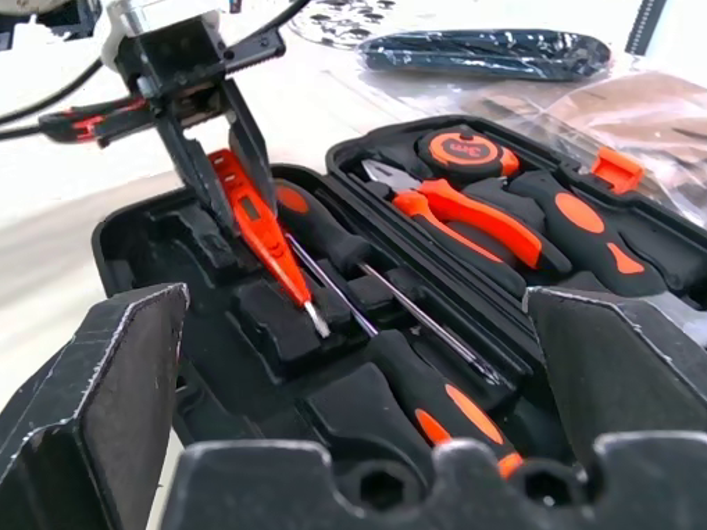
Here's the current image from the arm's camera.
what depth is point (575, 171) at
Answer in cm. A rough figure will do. 36 cm
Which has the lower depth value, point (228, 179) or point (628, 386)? point (628, 386)
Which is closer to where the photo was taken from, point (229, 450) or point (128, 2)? point (229, 450)
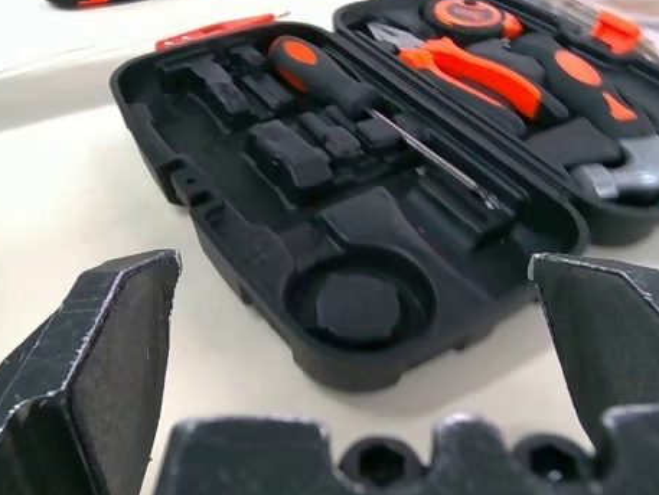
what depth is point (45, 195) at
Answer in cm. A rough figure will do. 28 cm
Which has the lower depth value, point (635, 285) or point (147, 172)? point (635, 285)
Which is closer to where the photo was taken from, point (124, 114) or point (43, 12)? point (124, 114)
